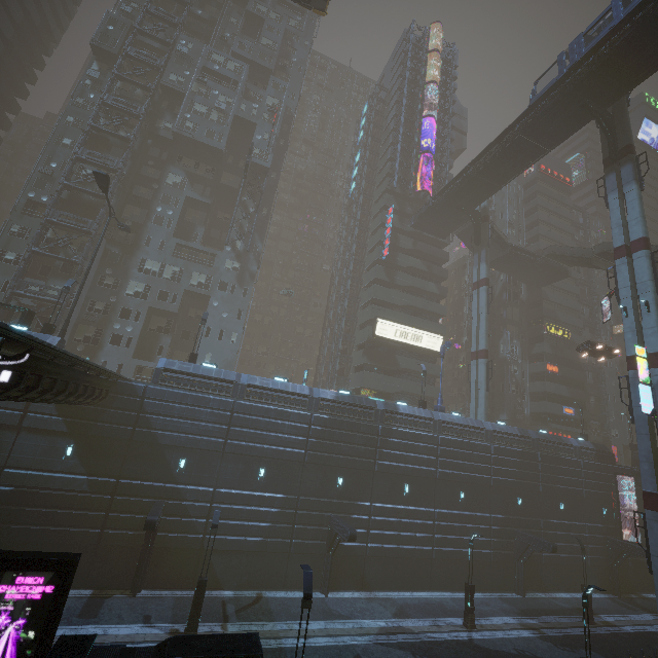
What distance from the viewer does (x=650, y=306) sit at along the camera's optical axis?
2339 centimetres

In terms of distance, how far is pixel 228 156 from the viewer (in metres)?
44.6

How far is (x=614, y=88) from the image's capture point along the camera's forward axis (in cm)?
2734

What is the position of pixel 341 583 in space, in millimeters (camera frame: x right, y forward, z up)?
(939, 24031, -18587)

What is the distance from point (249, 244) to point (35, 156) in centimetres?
5616

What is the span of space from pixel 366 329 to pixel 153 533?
101ft

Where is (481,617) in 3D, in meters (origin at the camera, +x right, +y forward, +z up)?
(10.80, 23.27, -20.39)

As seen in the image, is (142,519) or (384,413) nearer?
(142,519)

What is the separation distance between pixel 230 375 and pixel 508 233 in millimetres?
52548

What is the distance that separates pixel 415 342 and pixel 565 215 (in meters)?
41.9

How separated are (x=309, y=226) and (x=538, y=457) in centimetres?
6123

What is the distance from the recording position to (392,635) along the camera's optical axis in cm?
1939

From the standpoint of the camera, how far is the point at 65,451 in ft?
66.7

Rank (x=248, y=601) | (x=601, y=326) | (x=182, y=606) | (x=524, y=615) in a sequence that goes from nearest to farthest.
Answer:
(x=182, y=606) < (x=248, y=601) < (x=524, y=615) < (x=601, y=326)

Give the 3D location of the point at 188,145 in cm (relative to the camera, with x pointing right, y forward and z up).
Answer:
(-1762, 4131, 2304)

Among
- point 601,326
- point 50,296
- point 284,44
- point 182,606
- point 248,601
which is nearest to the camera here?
point 182,606

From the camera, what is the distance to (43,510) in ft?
63.1

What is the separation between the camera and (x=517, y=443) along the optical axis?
33.1 meters

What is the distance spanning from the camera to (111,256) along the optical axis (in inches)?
1452

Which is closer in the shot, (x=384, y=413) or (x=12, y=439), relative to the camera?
(x=12, y=439)

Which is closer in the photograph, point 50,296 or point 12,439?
point 12,439

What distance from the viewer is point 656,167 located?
242ft

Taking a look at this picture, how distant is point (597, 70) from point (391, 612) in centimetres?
4342
